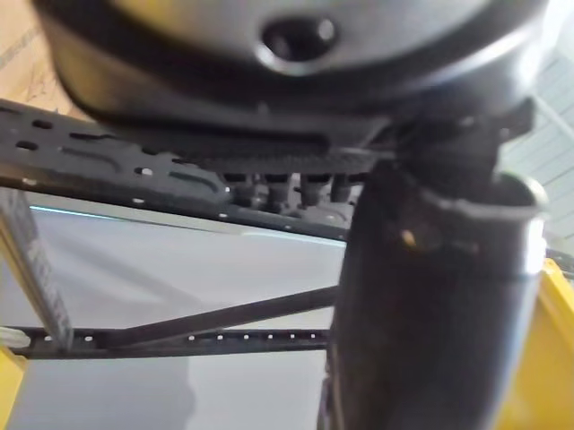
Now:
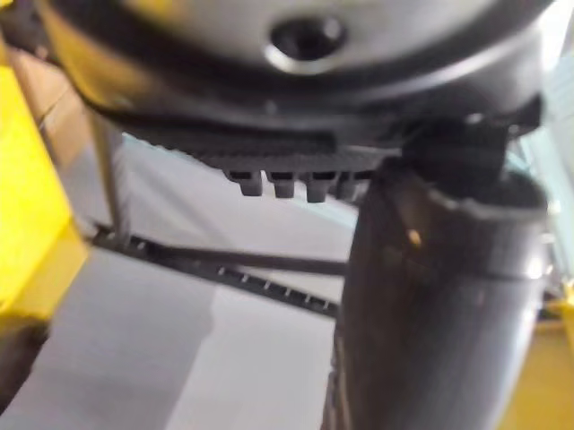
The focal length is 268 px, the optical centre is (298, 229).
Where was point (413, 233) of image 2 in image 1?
moved
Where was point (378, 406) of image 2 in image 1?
on the gripper
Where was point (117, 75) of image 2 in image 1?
moved
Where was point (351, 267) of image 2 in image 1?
on the gripper
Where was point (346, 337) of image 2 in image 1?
on the gripper
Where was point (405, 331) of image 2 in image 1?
on the gripper
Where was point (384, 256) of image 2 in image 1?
on the gripper
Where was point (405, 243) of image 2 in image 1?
on the gripper
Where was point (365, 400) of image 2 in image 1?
on the gripper
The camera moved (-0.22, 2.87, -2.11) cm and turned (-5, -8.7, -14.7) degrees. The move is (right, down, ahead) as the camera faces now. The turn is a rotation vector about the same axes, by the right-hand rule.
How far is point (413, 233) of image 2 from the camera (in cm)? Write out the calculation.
In image 1: it moved, so can't triangulate
Depth by eye: about 5.0 cm
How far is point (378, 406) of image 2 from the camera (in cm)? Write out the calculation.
In image 1: it moves with the camera, so can't triangulate
Depth by eye: about 6.0 cm
